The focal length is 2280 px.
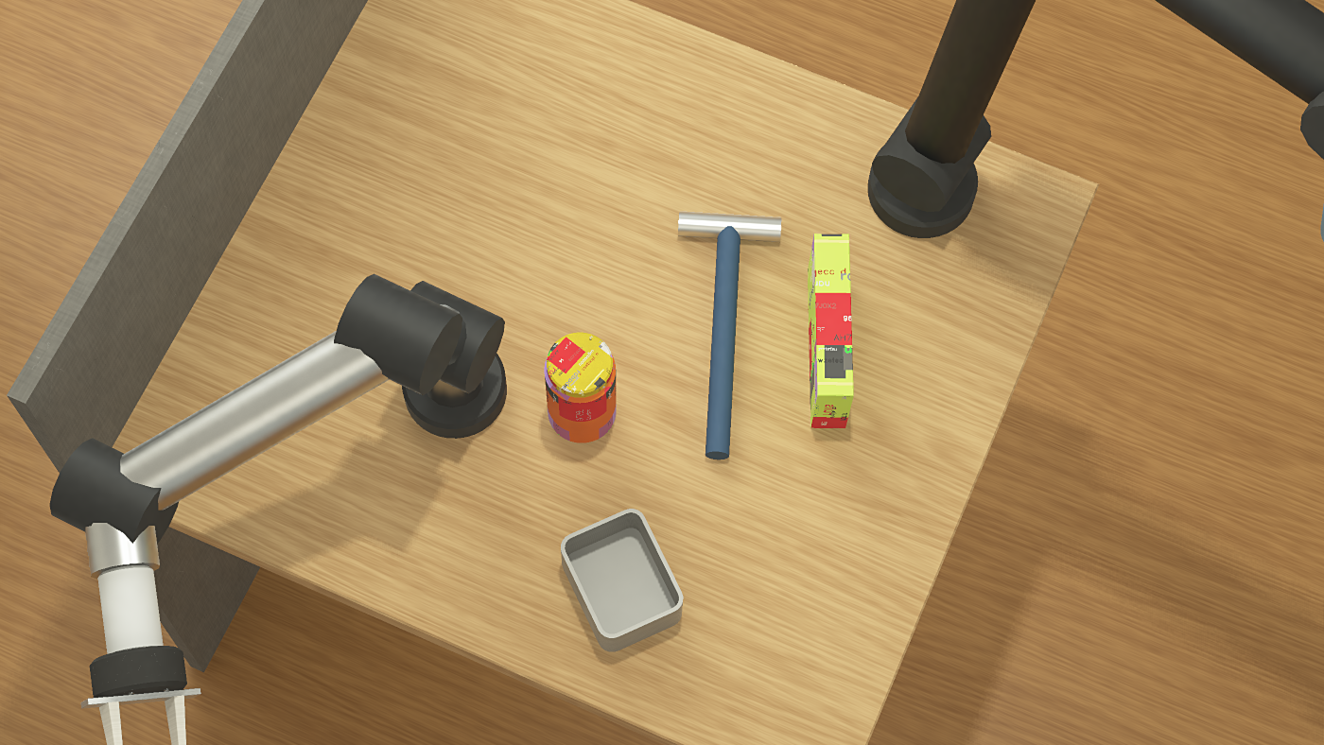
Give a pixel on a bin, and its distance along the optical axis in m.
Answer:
[621,580], 2.315 m

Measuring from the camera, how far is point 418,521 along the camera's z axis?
7.673ft

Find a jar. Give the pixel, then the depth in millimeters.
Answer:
(581,388), 2247 millimeters

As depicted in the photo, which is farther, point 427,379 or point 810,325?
point 810,325

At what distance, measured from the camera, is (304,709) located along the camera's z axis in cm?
299.0

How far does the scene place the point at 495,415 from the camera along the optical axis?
7.766 ft

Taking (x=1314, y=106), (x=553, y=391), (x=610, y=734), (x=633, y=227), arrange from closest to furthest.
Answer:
1. (x=1314, y=106)
2. (x=553, y=391)
3. (x=633, y=227)
4. (x=610, y=734)

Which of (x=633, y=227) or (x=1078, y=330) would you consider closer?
(x=633, y=227)

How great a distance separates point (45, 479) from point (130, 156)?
19.73 inches

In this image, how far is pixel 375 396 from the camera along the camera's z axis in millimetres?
2390

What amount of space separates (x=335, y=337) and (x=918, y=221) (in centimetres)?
69.1

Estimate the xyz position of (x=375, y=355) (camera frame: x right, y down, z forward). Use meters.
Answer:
(-0.259, -0.016, 2.065)

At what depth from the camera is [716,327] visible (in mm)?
2402

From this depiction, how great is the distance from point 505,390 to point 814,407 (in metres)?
0.322

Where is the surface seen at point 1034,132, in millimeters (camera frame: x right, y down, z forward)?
(544, -350, 3332)

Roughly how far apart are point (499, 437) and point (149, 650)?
18.53 inches

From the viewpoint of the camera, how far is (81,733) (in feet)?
9.757

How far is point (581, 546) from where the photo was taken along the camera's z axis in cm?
232.1

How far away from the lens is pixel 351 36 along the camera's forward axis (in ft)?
8.378
